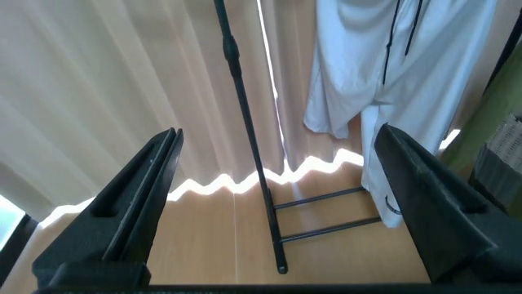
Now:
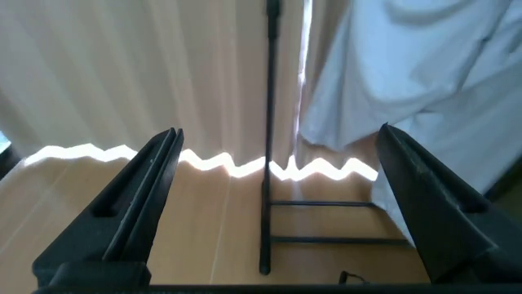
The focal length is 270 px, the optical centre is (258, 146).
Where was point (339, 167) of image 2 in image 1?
[330, 161]
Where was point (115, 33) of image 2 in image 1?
[101, 93]
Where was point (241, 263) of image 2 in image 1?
[260, 269]
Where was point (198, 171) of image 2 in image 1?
[203, 197]
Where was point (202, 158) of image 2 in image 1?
[204, 185]
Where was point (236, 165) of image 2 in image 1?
[237, 182]
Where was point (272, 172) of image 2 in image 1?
[271, 179]
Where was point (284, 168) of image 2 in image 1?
[280, 174]
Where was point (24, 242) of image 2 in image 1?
out of view
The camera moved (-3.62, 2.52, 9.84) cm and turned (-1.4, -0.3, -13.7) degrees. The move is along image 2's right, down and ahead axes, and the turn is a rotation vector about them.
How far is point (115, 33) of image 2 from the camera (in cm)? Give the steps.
In image 1: (101, 93)
Lens distortion: small
With the camera's turn undone = (101, 93) rotated by (1.4, 0.3, 13.7) degrees = (120, 51)
Disparity in y = 51 - 33 = 18 px
Pixels from centre = 51 - 146 = -95 px
Depth = (focal length * move down - pixels from centre * move ahead) / disparity = (270 * 2.52 - (-95) * 9.84) / 18 = (680.4 - (-934.8)) / 18 = 1615.2 / 18 = 89.7 cm
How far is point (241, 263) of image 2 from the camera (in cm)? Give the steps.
In image 1: (260, 269)
Lens distortion: small
With the camera's turn undone = (260, 269) rotated by (1.4, 0.3, 13.7) degrees = (233, 258)
Disparity in x = 233 - 241 = -8 px, too small to triangulate
Depth ~ 98.7 cm
